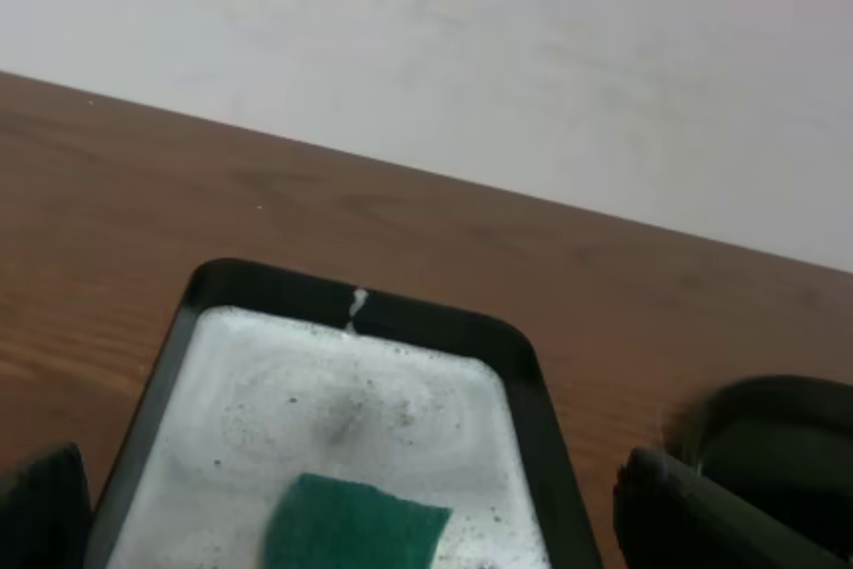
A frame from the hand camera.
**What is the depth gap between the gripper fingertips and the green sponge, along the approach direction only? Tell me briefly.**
Around 9.3 centimeters to go.

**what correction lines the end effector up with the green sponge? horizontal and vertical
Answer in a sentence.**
Move the gripper 0.0 centimeters right and 12.4 centimeters down.

